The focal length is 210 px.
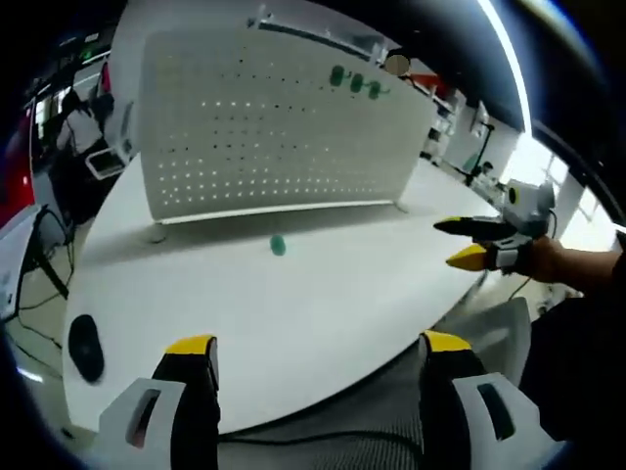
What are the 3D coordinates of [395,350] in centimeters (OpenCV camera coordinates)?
(12.0, 16.8, 26.9)

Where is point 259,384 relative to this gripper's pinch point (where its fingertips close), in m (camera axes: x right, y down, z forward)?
(-0.065, 0.120, 0.072)

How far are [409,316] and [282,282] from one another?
0.228m

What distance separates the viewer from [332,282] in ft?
1.141

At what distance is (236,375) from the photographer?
0.196m

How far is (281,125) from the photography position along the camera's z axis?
0.336 meters

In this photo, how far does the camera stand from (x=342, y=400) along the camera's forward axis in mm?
201

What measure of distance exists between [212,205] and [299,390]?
1.177ft

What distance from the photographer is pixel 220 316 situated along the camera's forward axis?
0.249 metres

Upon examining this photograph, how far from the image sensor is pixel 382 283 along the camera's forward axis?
1.223 feet

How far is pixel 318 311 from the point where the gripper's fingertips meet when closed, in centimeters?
18.2

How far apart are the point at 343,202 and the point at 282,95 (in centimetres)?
32.9

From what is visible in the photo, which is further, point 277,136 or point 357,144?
point 357,144

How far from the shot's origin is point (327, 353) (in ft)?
0.813

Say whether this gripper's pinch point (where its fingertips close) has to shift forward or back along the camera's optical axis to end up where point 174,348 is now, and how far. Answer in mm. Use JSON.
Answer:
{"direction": "back", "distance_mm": 50}

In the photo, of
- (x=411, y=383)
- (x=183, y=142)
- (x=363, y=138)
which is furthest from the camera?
(x=363, y=138)

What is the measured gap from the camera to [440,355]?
2.96 inches

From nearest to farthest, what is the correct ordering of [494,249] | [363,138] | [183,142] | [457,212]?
[494,249], [183,142], [363,138], [457,212]

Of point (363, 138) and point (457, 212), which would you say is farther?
point (457, 212)

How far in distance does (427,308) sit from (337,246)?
22.4cm

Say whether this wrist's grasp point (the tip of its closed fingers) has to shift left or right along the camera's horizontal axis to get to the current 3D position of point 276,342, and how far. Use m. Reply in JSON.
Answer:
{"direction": "left", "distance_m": 0.050}

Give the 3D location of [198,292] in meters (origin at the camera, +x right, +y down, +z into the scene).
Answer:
(-0.176, 0.078, 0.266)

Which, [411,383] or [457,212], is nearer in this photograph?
[411,383]

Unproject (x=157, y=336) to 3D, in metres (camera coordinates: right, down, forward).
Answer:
(-0.210, 0.128, 0.194)

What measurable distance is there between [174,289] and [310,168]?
0.353 meters

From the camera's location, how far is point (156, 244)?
0.303 meters

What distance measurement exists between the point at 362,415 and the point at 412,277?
11.67 inches
